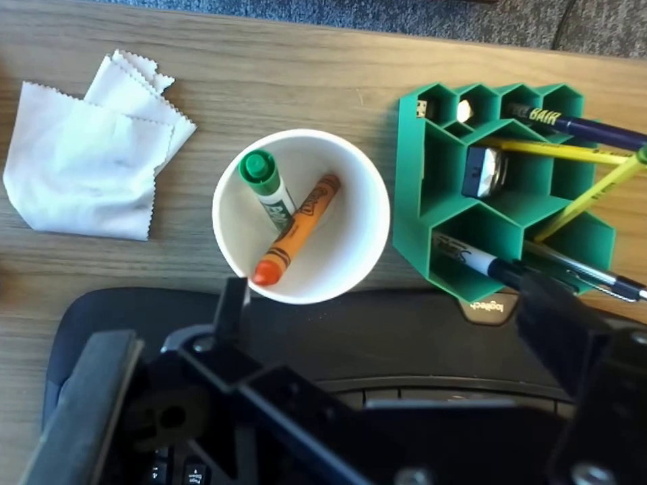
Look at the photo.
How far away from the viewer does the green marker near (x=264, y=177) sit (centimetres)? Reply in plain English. The distance from the camera to the green marker near (x=264, y=177) is 23.6 cm.
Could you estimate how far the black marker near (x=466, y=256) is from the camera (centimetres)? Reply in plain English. From the look of it, the black marker near (x=466, y=256) is 30.3 cm from the camera.
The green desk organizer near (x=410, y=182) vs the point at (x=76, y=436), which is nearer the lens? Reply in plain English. Out of the green desk organizer near (x=410, y=182) and the point at (x=76, y=436), closest to the camera is the point at (x=76, y=436).
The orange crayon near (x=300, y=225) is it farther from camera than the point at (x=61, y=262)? no
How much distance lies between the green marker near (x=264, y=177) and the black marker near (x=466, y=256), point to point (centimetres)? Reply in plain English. A string stretched from the green marker near (x=264, y=177) to the black marker near (x=466, y=256) would measure 13.8 cm.
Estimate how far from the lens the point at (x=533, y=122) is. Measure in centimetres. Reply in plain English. The point at (x=533, y=122) has a depth from the camera of 30.8 cm.
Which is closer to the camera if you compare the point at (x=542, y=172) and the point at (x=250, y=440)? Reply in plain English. The point at (x=542, y=172) and the point at (x=250, y=440) differ in depth, and the closer of them is the point at (x=250, y=440).
